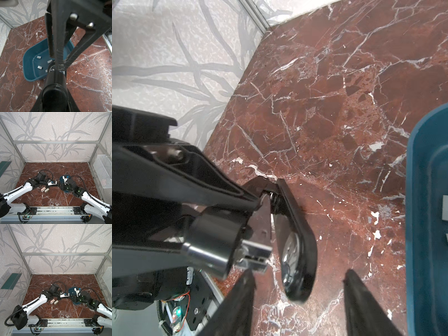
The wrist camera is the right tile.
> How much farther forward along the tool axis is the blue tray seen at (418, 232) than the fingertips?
roughly 8.3 centimetres
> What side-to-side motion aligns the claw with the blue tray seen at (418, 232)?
right: 12.7 centimetres
